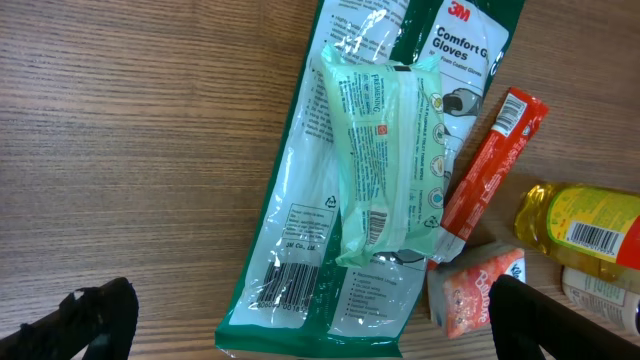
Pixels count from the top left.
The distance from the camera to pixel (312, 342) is 21.9 cm.
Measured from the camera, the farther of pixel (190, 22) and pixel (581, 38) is pixel (581, 38).
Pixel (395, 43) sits 20.4 cm from the camera.
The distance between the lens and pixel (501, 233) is 27.3 cm.
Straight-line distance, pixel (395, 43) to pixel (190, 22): 12.3 cm.
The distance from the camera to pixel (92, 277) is 18.6 cm.
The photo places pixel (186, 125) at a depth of 19.0 cm.
